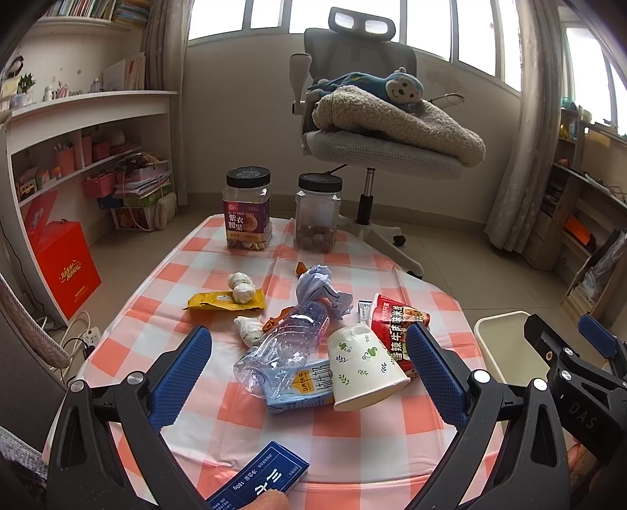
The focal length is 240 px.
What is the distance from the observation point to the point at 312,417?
0.236m

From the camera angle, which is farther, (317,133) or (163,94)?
(163,94)

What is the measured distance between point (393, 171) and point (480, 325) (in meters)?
0.421

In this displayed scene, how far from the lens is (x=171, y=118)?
101.7 centimetres

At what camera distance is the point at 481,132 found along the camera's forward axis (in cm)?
104.6

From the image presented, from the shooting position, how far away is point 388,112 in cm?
49.9

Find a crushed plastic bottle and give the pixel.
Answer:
[290,337]

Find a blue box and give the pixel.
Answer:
(261,485)

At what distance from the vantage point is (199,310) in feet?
1.190

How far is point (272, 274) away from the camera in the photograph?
1.480 feet

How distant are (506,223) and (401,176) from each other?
725 millimetres

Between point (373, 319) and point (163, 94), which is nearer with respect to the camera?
point (373, 319)

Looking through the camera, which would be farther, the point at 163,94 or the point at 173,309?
the point at 163,94

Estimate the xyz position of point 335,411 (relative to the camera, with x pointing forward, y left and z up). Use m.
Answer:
(0.243, -0.031, -0.178)

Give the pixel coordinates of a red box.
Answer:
(65, 263)

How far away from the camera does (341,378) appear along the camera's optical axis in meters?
0.212

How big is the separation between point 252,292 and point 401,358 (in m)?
0.238

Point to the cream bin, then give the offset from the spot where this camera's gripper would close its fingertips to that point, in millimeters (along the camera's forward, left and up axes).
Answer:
(506, 345), offset (276, -473, -170)

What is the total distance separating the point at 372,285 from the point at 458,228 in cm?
129.5

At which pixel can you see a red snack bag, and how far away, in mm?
(396,326), 292 mm

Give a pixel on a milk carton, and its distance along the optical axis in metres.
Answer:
(300, 388), 0.241 metres

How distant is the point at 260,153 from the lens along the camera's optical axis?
1.235m

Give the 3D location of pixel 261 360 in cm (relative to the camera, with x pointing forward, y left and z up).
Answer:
(22.8, 4.7, -10.2)
